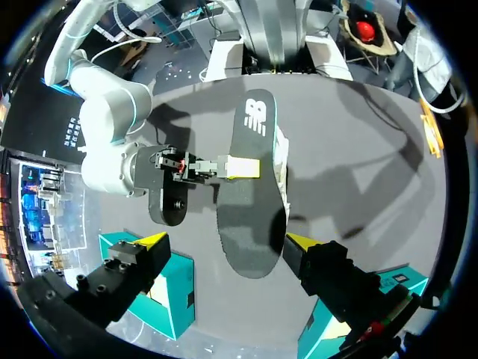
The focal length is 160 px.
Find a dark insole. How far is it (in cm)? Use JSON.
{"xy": [251, 212], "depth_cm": 19.0}
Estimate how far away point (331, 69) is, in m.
0.563
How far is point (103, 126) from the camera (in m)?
0.206
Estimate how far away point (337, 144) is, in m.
0.352
